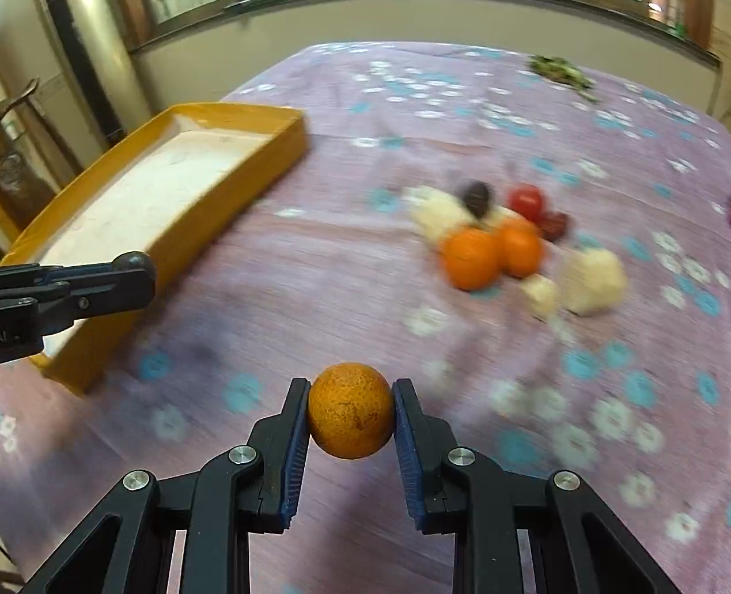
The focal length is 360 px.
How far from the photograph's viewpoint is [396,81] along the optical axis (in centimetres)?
42.2

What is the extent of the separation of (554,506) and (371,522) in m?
0.10

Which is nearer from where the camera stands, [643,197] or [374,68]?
[643,197]

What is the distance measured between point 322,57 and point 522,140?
1.355 feet

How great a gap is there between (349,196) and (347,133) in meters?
0.11

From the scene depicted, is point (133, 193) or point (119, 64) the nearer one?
point (133, 193)

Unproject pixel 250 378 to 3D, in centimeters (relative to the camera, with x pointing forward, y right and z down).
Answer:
(18.5, -6.3, 4.5)

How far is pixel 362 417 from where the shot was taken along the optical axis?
0.324 ft

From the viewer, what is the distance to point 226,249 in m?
0.25

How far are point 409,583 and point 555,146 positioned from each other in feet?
1.20

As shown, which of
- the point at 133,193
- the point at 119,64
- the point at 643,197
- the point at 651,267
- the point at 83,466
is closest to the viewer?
the point at 83,466

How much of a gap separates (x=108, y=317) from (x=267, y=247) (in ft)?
0.41

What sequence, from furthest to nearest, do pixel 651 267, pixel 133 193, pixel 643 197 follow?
pixel 133 193 → pixel 643 197 → pixel 651 267

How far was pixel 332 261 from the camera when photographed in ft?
0.75

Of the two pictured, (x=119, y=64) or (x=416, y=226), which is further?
(x=119, y=64)

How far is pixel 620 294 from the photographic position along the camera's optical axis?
165 millimetres

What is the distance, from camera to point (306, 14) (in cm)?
104.6

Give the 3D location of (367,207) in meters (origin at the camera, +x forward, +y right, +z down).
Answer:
(0.258, 0.002, -0.066)

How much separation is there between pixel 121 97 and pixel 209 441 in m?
1.92

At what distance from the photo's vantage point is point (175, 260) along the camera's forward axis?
229 mm

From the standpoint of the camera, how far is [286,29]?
1.12 metres

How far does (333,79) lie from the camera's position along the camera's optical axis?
0.45 metres

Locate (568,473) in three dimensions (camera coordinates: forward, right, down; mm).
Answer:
(66, 49, 42)
